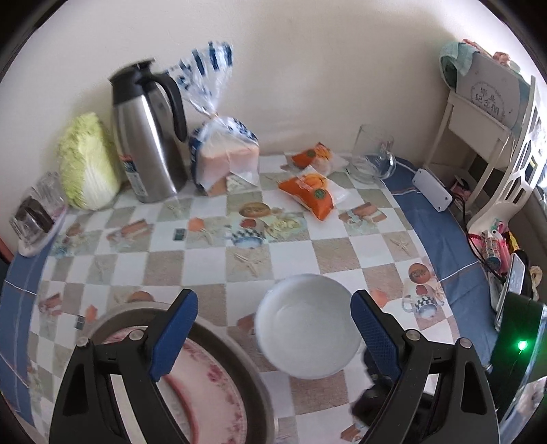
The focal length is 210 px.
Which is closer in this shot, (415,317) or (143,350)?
(143,350)

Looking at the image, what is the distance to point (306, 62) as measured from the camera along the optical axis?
12.75 inches

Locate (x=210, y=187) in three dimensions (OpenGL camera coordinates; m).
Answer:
(-0.110, 0.083, -0.352)

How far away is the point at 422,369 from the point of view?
0.154 ft

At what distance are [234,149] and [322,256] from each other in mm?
218

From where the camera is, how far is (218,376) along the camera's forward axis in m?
0.16

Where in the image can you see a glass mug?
[373,154]

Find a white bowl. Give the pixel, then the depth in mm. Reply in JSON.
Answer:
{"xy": [306, 324], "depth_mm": 223}

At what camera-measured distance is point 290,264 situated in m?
0.30

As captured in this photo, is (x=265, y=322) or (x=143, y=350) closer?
(x=143, y=350)

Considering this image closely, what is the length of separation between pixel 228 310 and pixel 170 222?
0.634 feet

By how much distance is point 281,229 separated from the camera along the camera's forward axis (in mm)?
337

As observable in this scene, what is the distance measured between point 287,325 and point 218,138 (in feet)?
0.96

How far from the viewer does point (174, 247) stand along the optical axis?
1.009ft

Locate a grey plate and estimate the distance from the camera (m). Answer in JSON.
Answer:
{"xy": [253, 383], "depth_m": 0.151}

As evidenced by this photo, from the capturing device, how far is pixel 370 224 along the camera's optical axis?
349 mm

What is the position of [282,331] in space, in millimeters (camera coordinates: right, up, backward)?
(10, -107, -215)

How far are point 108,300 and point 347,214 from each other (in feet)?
1.42

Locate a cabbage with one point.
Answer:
(85, 164)

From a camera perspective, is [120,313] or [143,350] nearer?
[143,350]

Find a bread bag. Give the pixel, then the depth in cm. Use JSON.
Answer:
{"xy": [222, 154], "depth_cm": 30.8}

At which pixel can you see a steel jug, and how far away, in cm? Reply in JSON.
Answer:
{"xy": [147, 137], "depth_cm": 28.3}

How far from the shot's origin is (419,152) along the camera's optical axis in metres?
0.51
